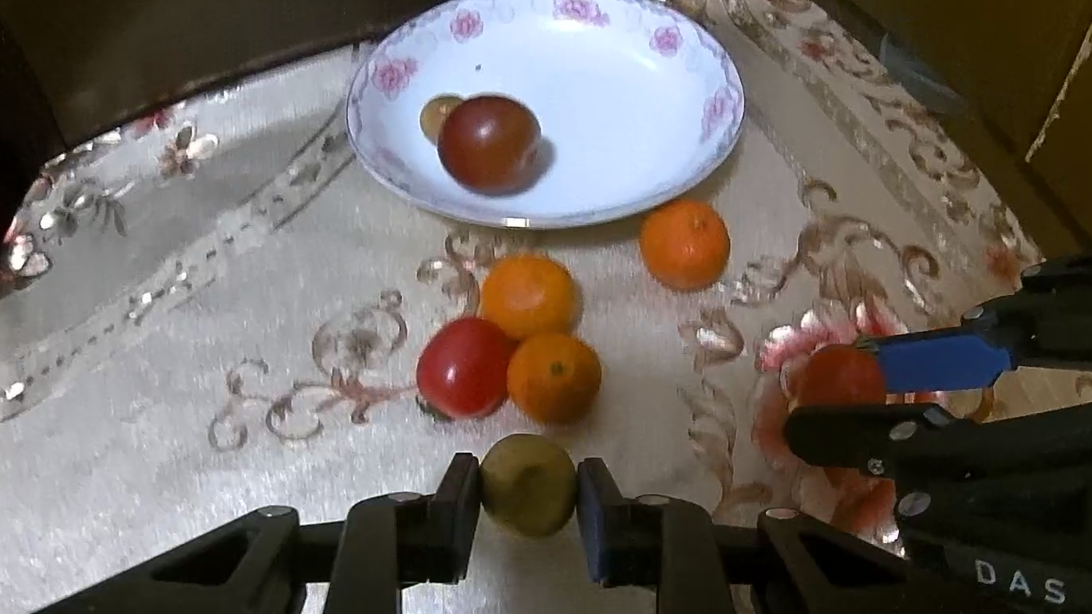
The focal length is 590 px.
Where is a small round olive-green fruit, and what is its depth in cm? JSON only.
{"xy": [527, 485], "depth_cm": 13.8}
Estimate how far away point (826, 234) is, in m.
0.238
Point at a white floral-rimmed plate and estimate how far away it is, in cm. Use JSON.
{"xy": [603, 97], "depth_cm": 28.2}
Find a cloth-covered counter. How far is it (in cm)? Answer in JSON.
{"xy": [164, 417], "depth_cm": 20.5}
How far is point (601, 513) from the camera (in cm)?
11.1
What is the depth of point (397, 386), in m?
0.212
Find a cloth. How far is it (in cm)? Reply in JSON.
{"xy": [148, 289], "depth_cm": 23.8}
